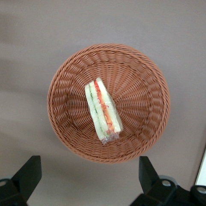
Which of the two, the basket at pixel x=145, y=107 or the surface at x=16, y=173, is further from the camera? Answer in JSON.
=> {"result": "basket at pixel x=145, y=107"}
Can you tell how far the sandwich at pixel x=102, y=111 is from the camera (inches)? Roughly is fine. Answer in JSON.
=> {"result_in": 14}
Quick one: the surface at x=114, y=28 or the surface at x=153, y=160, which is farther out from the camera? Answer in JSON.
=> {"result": "surface at x=153, y=160"}
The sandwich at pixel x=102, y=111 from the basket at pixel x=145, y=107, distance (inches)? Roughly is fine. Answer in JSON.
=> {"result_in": 5}
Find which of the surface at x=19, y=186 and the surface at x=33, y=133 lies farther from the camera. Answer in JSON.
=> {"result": "surface at x=33, y=133"}
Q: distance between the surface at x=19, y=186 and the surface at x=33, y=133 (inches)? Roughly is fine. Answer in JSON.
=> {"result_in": 16}
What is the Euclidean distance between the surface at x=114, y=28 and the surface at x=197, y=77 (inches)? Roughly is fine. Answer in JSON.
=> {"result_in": 10}
